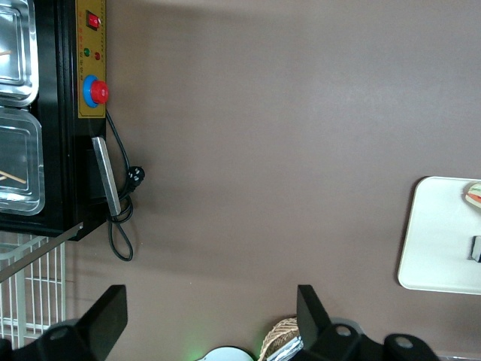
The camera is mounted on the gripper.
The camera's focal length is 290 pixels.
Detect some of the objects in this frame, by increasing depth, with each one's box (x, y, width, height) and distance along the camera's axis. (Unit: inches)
- clear plastic container: [0, 108, 45, 108]; 19.3 in
- white tray: [398, 177, 83, 118]; 23.7 in
- wicker basket: [259, 317, 40, 44]; 24.9 in
- white wire basket: [0, 232, 65, 117]; 27.5 in

